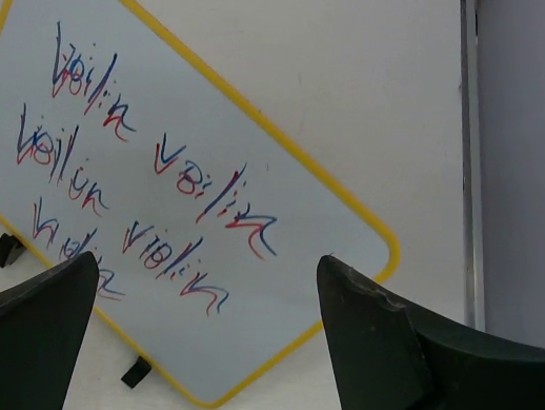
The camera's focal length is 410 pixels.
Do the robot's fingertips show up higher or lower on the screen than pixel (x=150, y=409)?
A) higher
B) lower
A

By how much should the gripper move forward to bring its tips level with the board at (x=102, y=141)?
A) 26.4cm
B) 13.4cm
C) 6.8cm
B

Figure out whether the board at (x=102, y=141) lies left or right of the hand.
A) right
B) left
B

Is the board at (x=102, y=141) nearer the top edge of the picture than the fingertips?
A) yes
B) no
A

